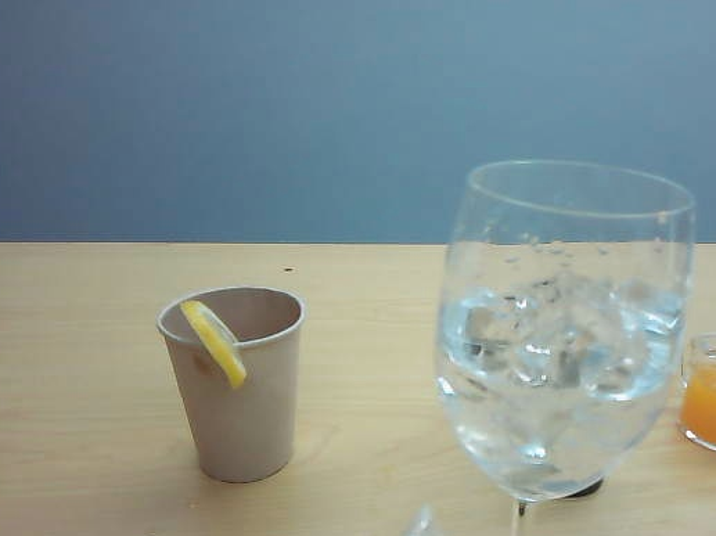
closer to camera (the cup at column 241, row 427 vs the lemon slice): the lemon slice
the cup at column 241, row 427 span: 11 centimeters
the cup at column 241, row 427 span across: 6 centimeters
